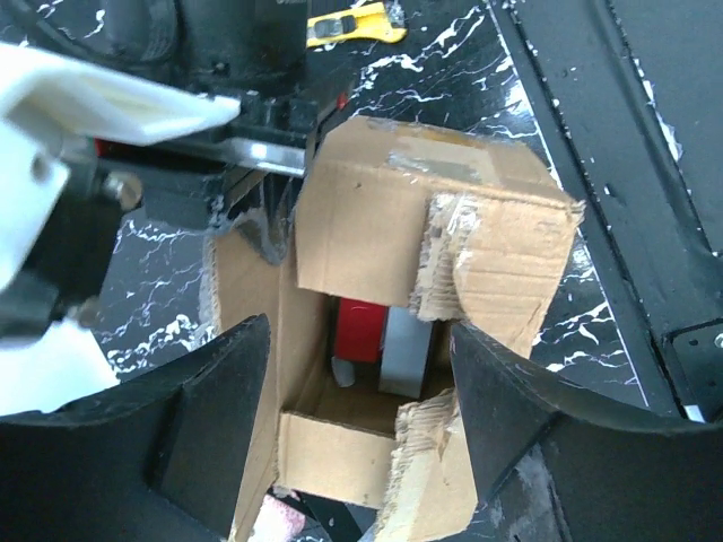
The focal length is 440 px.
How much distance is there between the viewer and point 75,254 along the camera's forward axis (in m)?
0.071

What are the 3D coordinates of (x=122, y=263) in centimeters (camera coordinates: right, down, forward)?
(-34.1, -1.6, 62.0)

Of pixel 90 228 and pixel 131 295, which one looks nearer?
pixel 90 228

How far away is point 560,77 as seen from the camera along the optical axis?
0.352m

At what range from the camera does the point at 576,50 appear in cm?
34.2

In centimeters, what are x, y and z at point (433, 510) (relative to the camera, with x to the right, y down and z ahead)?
(4.2, 14.1, 26.1)

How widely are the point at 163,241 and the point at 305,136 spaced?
534 mm

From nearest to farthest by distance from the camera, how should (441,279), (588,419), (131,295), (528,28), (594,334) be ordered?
(588,419)
(441,279)
(528,28)
(594,334)
(131,295)

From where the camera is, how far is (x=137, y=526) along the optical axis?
0.073 m

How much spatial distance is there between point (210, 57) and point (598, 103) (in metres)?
0.335

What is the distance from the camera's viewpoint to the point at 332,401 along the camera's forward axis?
392 mm

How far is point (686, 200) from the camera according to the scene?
343 mm

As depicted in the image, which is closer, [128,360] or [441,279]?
[441,279]

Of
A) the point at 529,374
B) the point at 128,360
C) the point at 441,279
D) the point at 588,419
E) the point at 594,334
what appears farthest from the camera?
the point at 128,360

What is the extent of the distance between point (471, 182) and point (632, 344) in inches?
11.10

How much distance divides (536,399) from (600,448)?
2.2 centimetres

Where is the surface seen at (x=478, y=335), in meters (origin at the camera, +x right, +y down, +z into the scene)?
(0.034, 0.018, 0.132)

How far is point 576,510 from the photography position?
71 mm

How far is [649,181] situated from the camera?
34.9 centimetres

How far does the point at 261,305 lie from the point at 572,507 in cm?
17.4

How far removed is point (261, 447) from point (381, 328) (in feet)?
0.501

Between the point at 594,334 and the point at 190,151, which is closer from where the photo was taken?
the point at 190,151

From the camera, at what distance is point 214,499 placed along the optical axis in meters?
0.107
